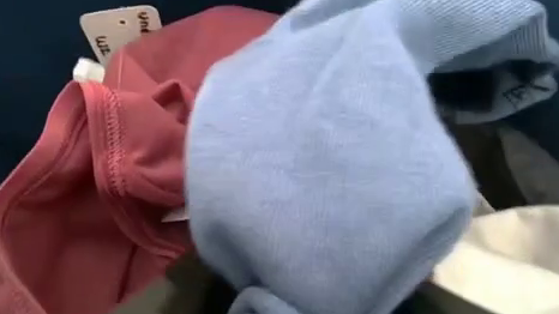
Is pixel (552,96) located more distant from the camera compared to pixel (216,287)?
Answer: yep
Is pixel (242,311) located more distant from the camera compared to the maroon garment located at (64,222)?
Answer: nope
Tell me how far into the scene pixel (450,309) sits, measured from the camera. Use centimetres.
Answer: 6.5 centimetres
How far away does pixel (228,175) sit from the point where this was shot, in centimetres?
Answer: 7.6 centimetres
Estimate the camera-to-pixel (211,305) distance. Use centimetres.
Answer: 6.8 centimetres
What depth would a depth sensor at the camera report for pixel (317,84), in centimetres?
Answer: 8.3 centimetres
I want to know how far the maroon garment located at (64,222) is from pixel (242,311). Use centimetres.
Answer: 9.2 centimetres
